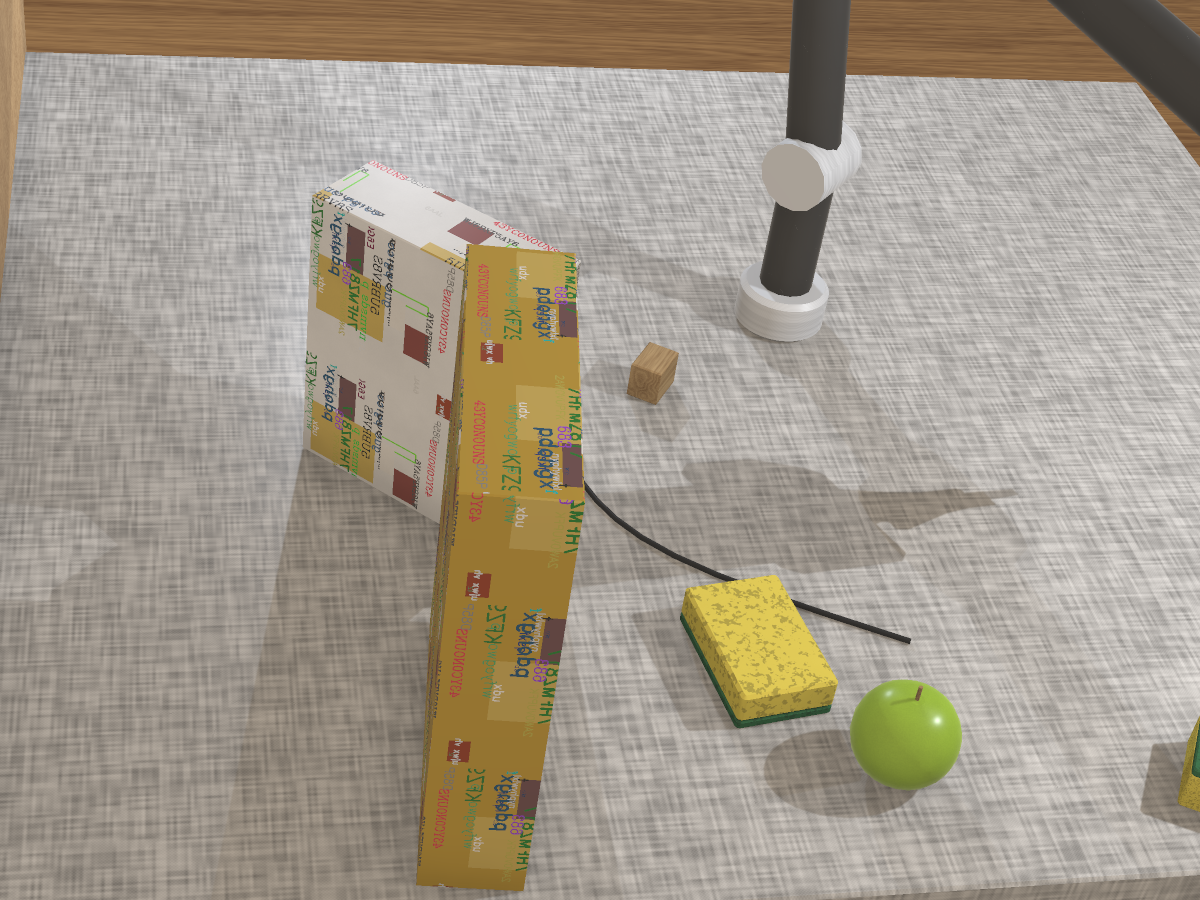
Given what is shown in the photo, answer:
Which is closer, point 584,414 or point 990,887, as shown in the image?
point 990,887

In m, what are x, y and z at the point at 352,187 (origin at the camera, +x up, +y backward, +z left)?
(0.161, -1.206, 0.152)

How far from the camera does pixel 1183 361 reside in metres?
1.532

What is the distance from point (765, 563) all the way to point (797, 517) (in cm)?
5.5

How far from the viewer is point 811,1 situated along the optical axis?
1333mm

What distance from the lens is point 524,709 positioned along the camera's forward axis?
3.175 feet

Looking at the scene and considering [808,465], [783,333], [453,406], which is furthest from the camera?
[783,333]

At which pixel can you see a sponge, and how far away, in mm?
[757,651], 1185 mm

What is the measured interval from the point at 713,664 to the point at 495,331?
0.311 meters

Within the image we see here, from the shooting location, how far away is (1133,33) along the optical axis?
1.100 m

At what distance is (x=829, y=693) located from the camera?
117.7 cm

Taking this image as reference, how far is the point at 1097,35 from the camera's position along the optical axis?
1121 millimetres

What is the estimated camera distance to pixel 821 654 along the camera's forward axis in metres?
1.189

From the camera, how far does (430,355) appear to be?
1204mm

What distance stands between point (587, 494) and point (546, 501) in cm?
43.8

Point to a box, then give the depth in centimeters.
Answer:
[501, 565], 90.6 centimeters

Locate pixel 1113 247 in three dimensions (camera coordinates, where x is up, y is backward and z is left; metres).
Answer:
(0.170, -1.652, -0.431)

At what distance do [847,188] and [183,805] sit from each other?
33.46 inches
